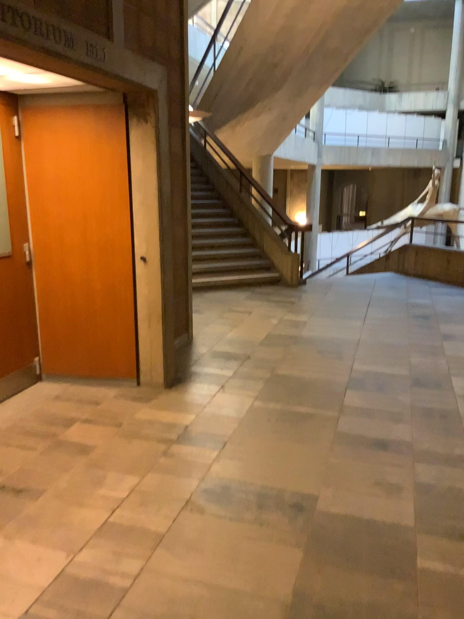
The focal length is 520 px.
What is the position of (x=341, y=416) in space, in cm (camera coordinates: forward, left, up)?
(351, -74, -77)

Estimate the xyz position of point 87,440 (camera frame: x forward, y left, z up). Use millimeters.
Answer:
(3168, 880, -839)

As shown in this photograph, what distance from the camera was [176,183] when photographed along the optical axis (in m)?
3.76

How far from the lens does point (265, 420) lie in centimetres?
344

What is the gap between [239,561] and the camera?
84.3 inches

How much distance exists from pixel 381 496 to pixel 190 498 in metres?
0.95

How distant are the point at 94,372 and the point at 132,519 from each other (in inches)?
67.7

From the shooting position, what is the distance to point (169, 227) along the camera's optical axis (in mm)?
3748

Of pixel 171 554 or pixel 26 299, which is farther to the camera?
pixel 26 299

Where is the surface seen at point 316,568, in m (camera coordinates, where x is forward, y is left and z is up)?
(2.10, -0.35, -1.08)

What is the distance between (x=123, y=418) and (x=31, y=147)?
1972 mm

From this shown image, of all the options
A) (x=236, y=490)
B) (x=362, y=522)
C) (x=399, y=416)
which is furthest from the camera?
(x=399, y=416)

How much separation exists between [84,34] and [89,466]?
7.48ft

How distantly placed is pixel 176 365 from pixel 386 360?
1887 mm

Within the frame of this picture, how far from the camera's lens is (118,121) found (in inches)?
139

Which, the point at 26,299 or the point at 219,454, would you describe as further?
the point at 26,299

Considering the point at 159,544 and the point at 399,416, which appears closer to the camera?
the point at 159,544

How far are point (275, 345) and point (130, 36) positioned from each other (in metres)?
2.88

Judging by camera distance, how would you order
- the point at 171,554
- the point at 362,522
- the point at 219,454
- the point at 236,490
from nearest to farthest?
the point at 171,554
the point at 362,522
the point at 236,490
the point at 219,454

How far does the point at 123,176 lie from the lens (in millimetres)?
3596

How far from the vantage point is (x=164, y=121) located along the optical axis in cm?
363

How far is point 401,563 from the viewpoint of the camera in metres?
2.13

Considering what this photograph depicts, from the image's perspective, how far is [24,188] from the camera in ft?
12.0
